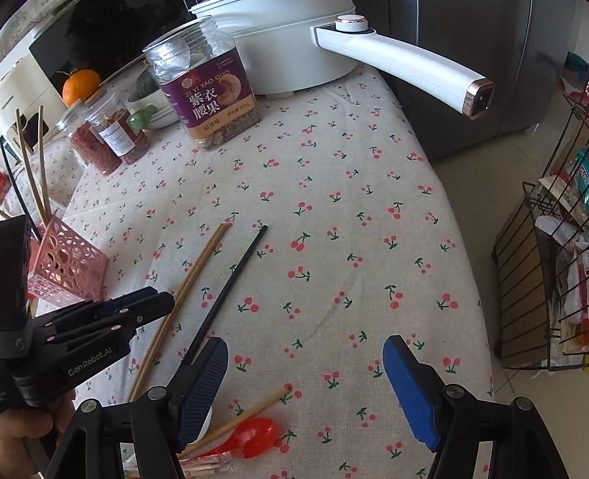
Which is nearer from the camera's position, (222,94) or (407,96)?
(222,94)

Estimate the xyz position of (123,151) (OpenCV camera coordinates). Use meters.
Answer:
(-0.267, -0.146, 0.328)

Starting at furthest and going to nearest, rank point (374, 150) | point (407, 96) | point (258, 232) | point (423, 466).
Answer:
point (407, 96), point (374, 150), point (258, 232), point (423, 466)

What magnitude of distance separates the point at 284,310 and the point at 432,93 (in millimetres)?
219

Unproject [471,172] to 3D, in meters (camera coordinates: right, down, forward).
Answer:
(0.477, -0.199, 0.578)

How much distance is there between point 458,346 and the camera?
0.142m

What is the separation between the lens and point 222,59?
0.750ft

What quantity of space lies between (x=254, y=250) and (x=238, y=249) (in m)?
0.015

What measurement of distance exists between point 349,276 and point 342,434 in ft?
0.374

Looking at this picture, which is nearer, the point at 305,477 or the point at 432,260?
the point at 305,477

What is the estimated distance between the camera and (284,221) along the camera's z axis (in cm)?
23.0

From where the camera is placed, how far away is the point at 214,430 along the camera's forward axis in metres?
0.146

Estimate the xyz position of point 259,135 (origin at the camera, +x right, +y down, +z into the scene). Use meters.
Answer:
(-0.044, -0.130, 0.304)

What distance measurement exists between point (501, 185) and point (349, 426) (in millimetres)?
727

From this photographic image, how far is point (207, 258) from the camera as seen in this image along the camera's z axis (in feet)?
0.746

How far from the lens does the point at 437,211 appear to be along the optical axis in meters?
0.201

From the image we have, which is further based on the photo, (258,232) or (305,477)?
(258,232)

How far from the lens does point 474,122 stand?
52.1 centimetres

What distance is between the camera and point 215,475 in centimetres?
12.6

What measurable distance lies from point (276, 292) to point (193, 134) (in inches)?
8.75

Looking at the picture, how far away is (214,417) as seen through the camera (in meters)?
0.154

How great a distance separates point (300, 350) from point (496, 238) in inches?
19.67

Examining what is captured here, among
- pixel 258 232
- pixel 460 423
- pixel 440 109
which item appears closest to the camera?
pixel 460 423
